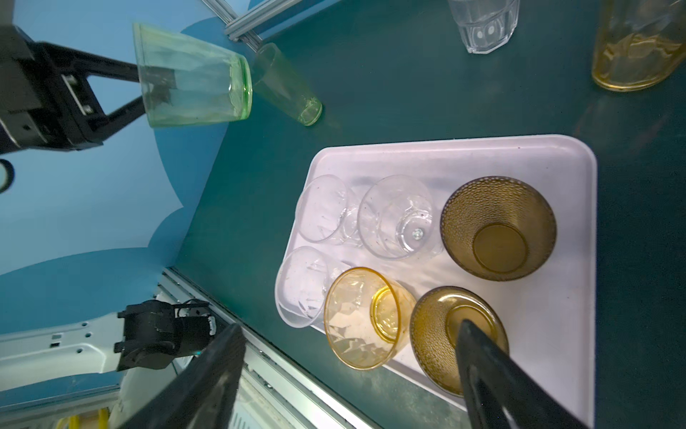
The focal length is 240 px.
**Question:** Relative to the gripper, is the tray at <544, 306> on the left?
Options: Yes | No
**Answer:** No

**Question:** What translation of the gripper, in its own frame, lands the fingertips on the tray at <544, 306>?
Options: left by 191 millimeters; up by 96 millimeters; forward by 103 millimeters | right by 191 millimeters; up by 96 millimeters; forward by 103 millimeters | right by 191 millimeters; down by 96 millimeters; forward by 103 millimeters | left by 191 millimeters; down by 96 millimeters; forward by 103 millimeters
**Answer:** right by 191 millimeters; down by 96 millimeters; forward by 103 millimeters

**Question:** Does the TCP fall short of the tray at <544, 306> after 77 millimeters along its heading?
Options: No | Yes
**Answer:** Yes

